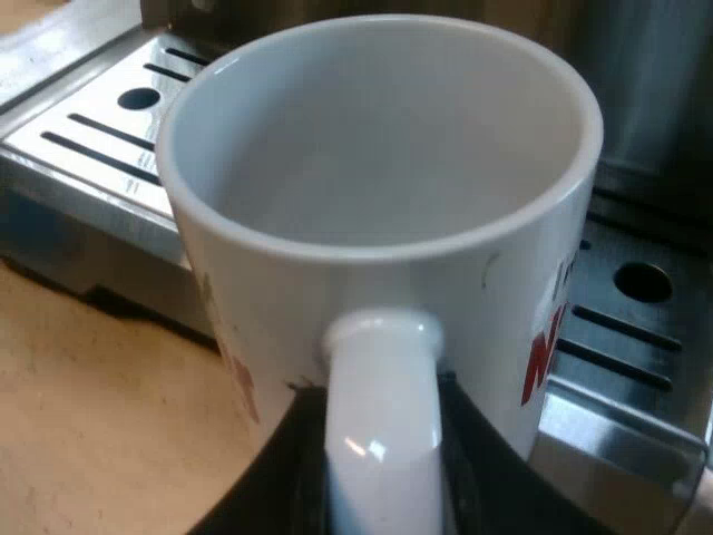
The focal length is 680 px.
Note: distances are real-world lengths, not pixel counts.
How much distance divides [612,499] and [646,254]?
0.309 feet

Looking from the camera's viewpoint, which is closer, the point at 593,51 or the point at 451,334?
the point at 451,334

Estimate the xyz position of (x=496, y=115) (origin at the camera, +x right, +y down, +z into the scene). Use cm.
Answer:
(2.9, -3.7, 15.3)

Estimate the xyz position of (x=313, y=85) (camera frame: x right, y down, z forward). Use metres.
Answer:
(-0.012, -0.044, 0.155)

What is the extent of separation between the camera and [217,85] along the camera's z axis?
13.9 cm

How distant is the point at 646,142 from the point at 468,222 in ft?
0.447

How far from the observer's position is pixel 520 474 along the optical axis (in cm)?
7.5

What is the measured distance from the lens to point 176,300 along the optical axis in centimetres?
26.0

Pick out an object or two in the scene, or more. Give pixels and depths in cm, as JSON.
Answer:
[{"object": "mug", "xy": [379, 166], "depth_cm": 17.2}]

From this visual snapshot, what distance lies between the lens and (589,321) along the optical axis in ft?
0.750

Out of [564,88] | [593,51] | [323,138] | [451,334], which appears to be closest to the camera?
[451,334]

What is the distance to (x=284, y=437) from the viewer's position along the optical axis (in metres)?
0.085

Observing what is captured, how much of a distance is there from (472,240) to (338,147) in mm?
74

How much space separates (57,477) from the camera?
0.243 metres

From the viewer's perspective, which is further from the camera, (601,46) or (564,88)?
(601,46)

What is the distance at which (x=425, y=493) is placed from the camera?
8.5cm

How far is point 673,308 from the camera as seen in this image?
235 millimetres

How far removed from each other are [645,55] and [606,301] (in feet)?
0.297
